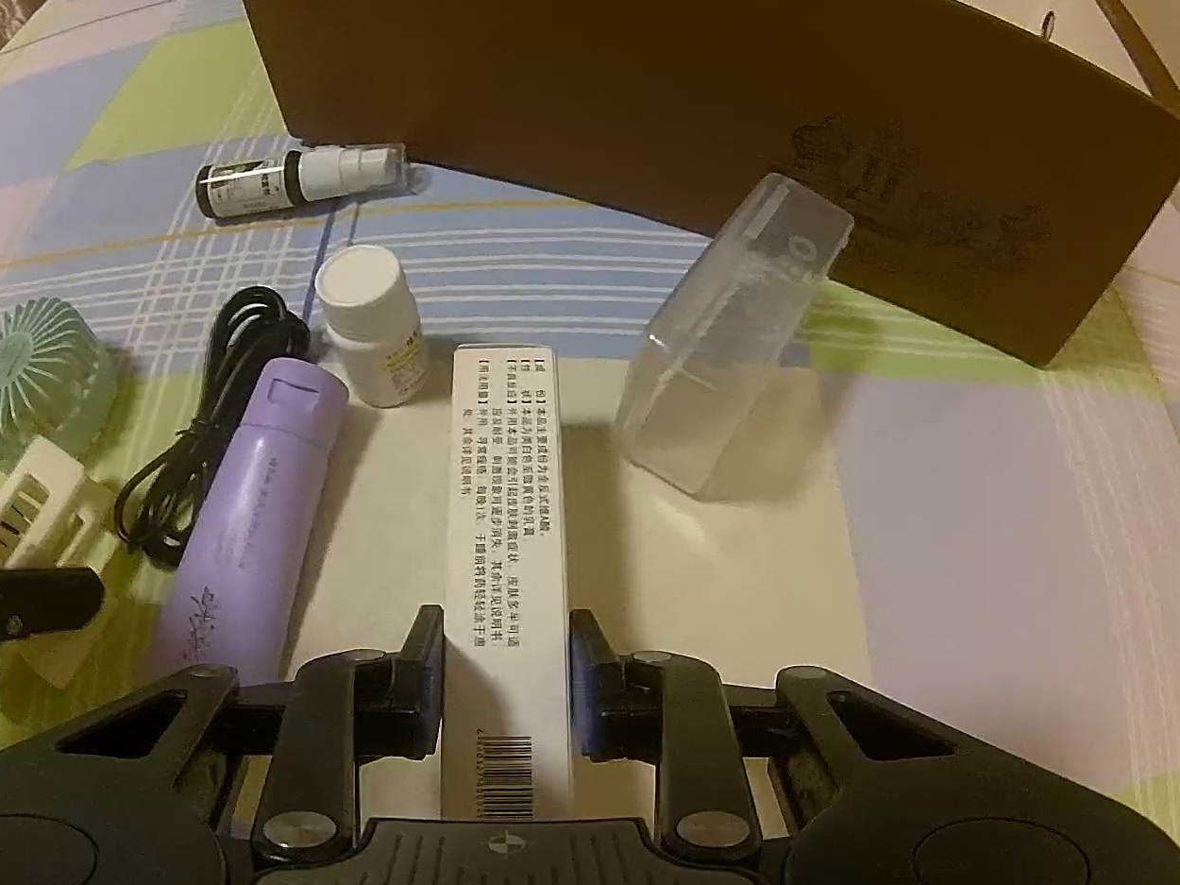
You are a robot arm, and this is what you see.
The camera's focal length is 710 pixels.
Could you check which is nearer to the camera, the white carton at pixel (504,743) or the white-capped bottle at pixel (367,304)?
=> white carton
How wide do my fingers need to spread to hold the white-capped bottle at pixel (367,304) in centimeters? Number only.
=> 2.6
